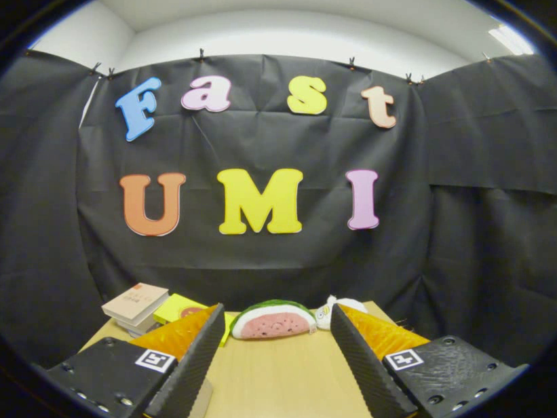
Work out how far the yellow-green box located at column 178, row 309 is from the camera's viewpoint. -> 642 millimetres
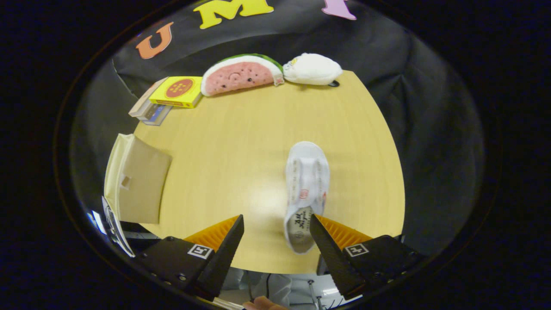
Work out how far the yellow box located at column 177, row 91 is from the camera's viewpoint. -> 388 millimetres
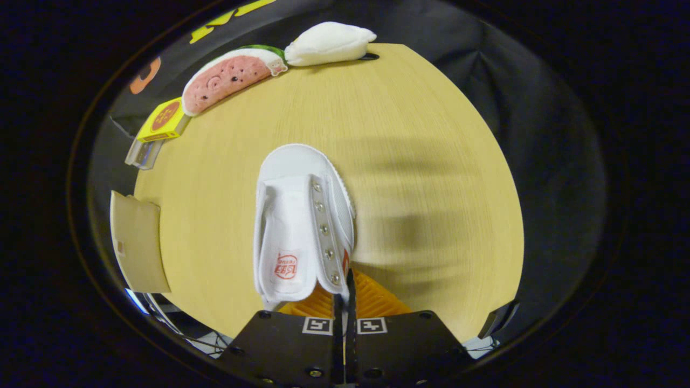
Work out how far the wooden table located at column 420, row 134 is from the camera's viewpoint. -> 193 millimetres
